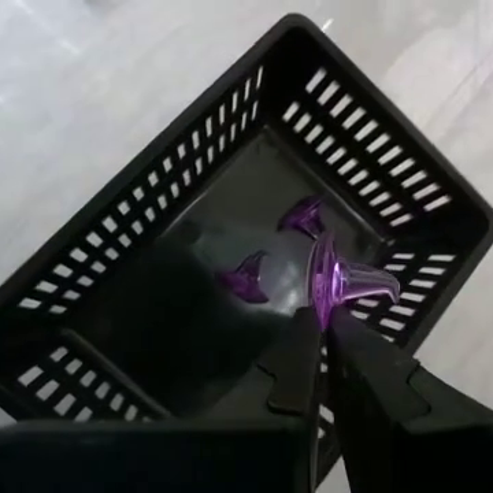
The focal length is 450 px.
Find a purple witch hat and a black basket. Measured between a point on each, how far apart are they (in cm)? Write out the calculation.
Purple witch hat: pixel (241, 280), depth ≈ 19.3 cm
Black basket: pixel (67, 348), depth ≈ 16.7 cm
Offset across the image ≈ 6.8 cm
Depth offset = 19.3 - 16.7 = 2.6 cm
Distance = √(offset across the image² + depth offset²) = √(6.8² + 2.6²) = 7.3 cm
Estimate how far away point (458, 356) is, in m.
0.221
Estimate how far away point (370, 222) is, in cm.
21.1
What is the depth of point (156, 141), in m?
0.138
